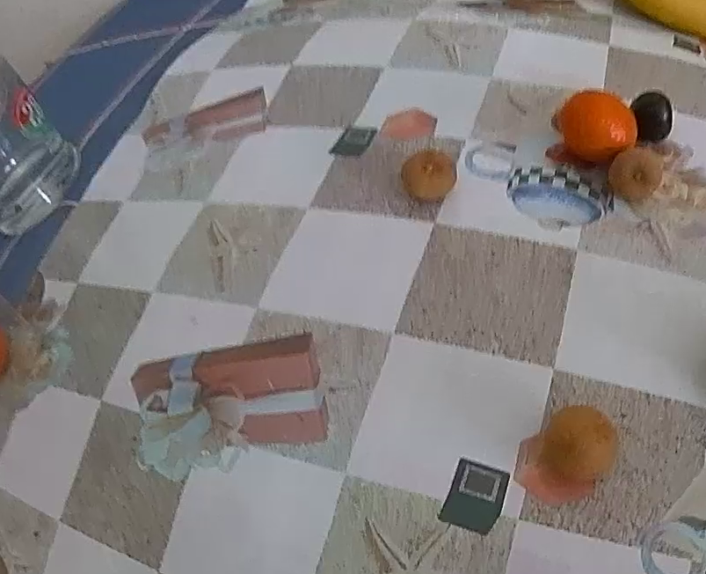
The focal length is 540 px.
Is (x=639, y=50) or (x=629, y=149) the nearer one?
(x=629, y=149)

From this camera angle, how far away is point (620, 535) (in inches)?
6.18

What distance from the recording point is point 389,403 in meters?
0.208

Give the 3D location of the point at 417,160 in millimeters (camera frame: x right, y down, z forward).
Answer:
(28, -61, 252)

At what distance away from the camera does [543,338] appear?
208 millimetres

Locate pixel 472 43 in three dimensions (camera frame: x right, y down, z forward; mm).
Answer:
(72, -169, 335)

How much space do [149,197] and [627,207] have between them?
0.270 metres

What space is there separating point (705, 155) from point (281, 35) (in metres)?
0.305

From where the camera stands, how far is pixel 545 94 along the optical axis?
29.4cm

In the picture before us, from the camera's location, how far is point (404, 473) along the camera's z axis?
19.0 centimetres

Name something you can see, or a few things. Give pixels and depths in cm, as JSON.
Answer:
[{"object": "table", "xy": [494, 308], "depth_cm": 22.1}]

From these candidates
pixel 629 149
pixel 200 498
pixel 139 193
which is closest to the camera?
pixel 200 498

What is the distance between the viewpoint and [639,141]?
26.1cm

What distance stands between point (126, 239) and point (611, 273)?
26.3cm

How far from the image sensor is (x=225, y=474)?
8.19 inches

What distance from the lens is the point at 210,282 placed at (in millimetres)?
267

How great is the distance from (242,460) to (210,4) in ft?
1.559

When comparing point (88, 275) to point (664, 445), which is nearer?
point (664, 445)
